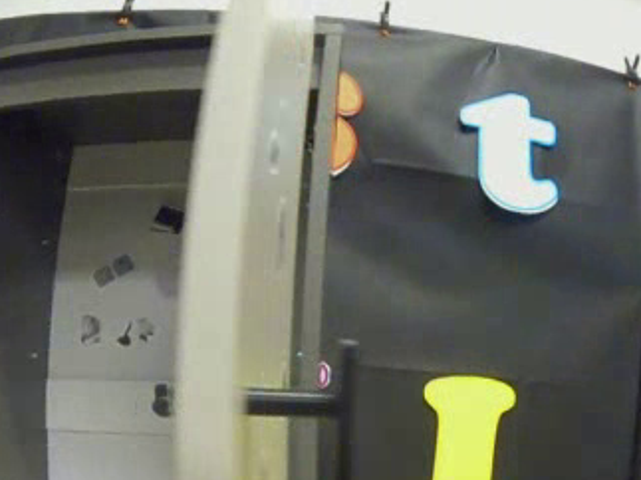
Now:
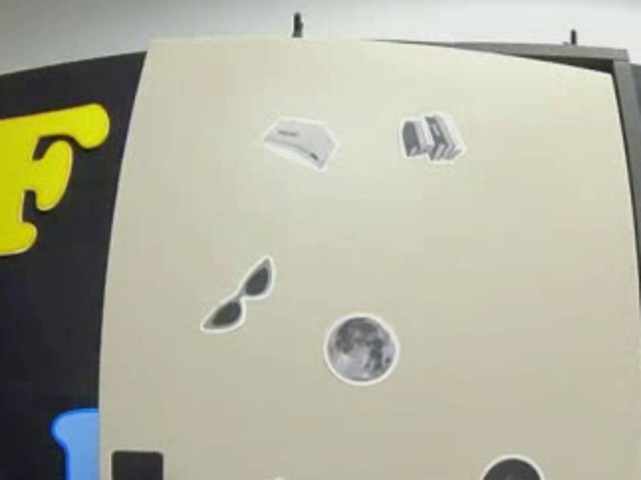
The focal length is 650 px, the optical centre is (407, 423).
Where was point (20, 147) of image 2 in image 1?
out of view
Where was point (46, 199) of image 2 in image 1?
out of view
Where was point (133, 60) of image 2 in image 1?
out of view
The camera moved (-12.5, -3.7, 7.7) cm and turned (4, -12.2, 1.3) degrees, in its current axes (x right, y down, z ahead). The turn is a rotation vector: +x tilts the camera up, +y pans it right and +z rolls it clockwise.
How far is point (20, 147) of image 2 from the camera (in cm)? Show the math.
Match in image 1: out of view, so can't triangulate
Estimated depth ~ 79.1 cm
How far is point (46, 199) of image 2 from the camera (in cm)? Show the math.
Match in image 1: out of view, so can't triangulate
Estimated depth ~ 79.8 cm
